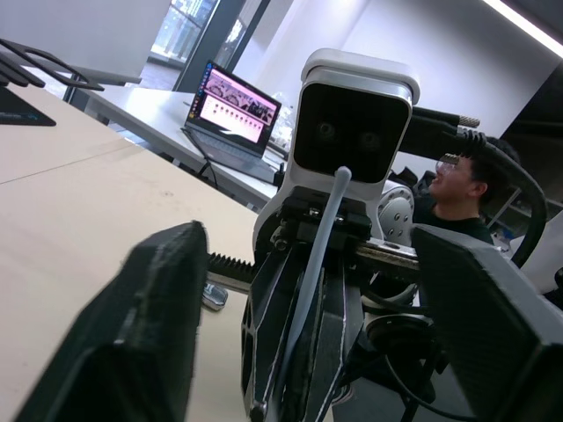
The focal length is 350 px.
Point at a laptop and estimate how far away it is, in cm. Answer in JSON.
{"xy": [231, 118], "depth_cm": 121.2}
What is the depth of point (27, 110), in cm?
52.3
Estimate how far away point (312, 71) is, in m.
0.13
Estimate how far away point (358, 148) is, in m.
0.14
